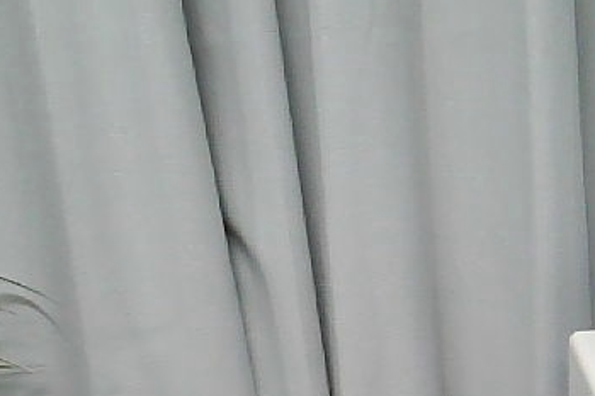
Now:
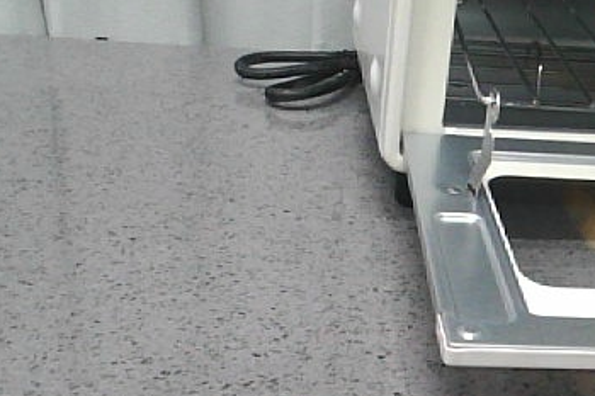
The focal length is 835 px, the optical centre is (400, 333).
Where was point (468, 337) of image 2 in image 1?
out of view
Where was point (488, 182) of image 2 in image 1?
out of view
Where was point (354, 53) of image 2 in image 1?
out of view
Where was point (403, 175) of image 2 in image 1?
out of view
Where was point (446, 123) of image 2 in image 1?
out of view
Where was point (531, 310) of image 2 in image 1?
out of view
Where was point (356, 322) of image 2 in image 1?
out of view
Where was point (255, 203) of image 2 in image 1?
out of view
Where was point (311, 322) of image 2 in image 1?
out of view
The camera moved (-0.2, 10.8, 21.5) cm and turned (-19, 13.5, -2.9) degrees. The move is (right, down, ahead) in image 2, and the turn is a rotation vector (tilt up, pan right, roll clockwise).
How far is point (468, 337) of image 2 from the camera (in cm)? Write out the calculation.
Match in image 1: out of view, so can't triangulate
Estimated depth: about 25.7 cm
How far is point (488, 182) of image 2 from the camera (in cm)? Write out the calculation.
Match in image 1: out of view, so can't triangulate
Estimated depth: about 35.5 cm
